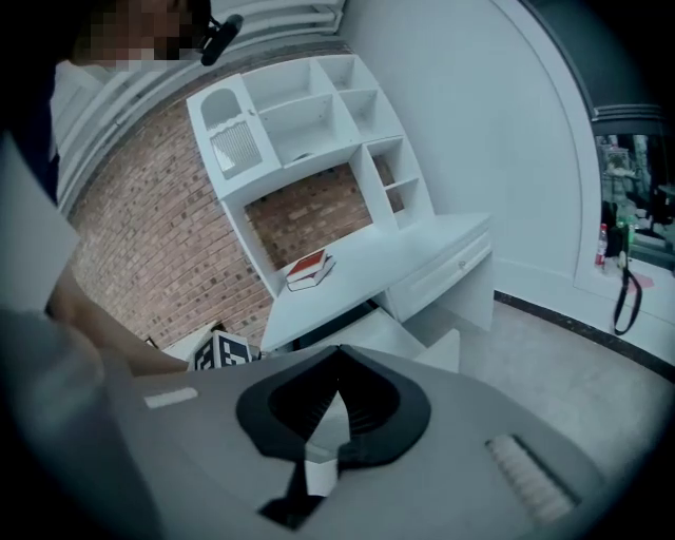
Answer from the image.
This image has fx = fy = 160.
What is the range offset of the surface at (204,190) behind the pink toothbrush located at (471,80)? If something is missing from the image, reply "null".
null
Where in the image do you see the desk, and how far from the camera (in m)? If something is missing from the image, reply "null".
(422,248), 0.533 m
